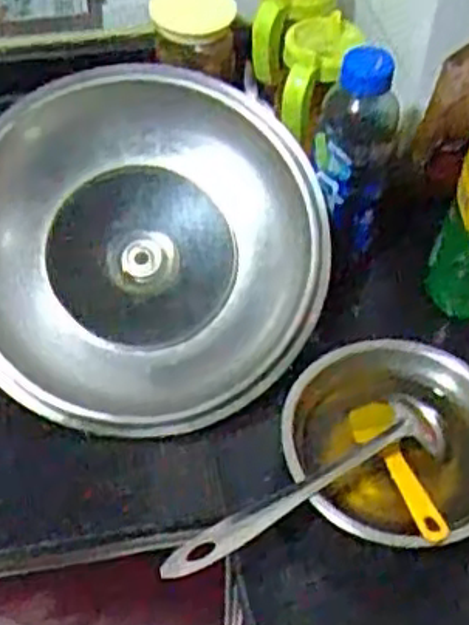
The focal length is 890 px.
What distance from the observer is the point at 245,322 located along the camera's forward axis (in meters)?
0.720

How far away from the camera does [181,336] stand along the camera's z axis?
0.724 m

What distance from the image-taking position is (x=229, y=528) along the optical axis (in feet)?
1.901

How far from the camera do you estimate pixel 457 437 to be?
633 millimetres

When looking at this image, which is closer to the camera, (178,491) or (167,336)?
(178,491)

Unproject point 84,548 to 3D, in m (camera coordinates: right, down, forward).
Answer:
(-0.110, 0.173, 0.646)

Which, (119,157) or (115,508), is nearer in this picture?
(115,508)

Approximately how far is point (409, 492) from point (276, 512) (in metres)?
0.103

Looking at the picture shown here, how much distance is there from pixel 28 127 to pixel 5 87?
23.4cm

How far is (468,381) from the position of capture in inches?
24.88

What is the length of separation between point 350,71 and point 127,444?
0.327 metres

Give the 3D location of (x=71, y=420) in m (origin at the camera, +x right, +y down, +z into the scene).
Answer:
(-0.125, 0.083, 0.683)

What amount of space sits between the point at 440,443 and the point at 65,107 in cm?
39.5

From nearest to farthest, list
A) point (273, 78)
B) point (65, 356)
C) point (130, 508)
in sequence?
point (130, 508), point (65, 356), point (273, 78)

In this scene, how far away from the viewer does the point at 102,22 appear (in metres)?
0.901

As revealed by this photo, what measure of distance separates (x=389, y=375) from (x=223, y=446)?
0.445ft

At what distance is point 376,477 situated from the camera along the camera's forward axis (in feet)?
2.133

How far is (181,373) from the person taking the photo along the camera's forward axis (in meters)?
0.706

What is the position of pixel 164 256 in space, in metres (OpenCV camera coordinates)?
(-0.058, -0.047, 0.740)

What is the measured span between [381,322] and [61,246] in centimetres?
28.9

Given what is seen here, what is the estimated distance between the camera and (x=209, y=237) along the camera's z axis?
742 mm

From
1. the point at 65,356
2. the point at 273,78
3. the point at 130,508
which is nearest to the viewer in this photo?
the point at 130,508
